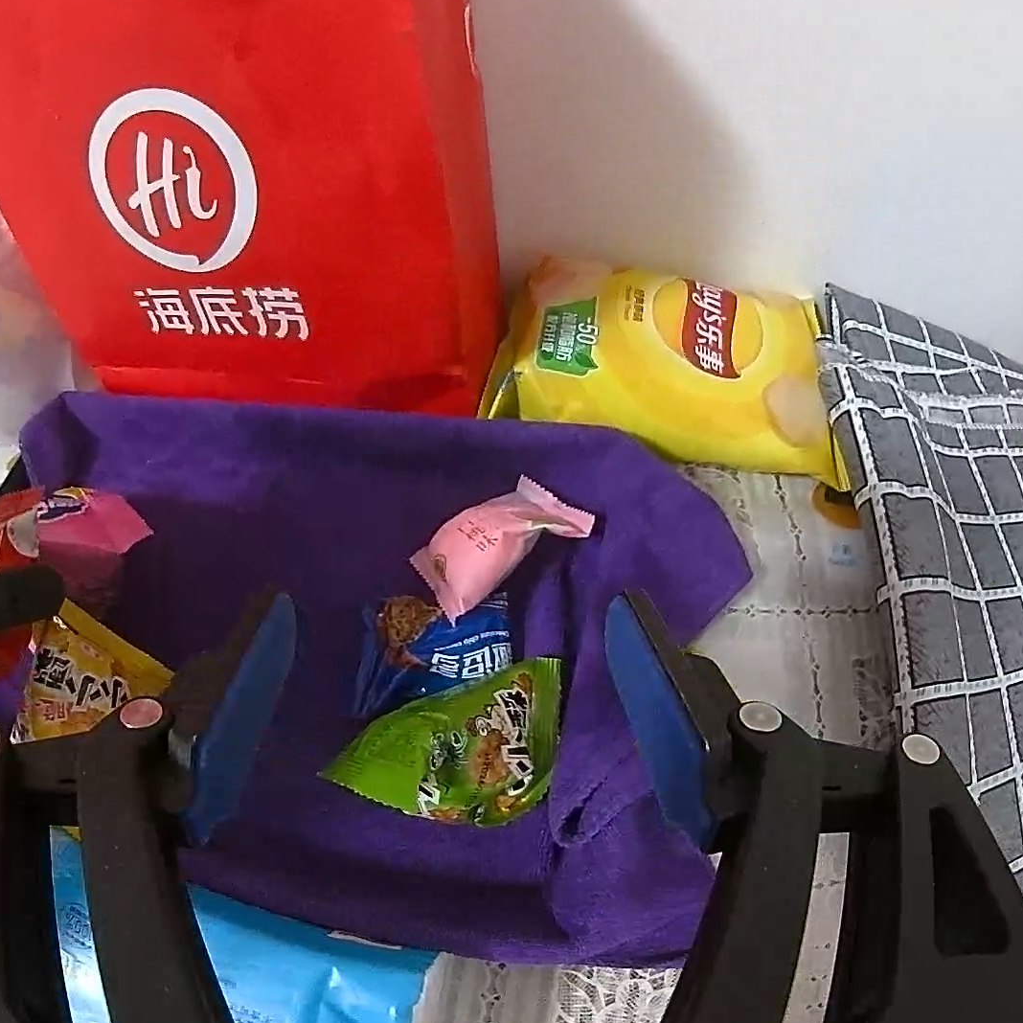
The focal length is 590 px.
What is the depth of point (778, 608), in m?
0.22
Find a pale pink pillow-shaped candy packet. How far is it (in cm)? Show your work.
Pixel: (488, 548)
Edge pixels: (428, 584), (561, 501)
Span in the image = √((561 - 428)² + (584 - 501)²) = 157 px
True span ≈ 6.2 cm
Distance = focal length · true span / span in the image = 590 · 6.2 / 157 = 23.3 cm
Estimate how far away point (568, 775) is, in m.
0.17
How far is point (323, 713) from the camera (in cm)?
21.1
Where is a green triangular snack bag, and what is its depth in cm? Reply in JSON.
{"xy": [464, 749], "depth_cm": 15.8}
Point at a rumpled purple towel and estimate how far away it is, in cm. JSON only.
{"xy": [286, 486], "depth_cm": 28.4}
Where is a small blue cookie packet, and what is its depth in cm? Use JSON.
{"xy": [440, 653], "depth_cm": 20.9}
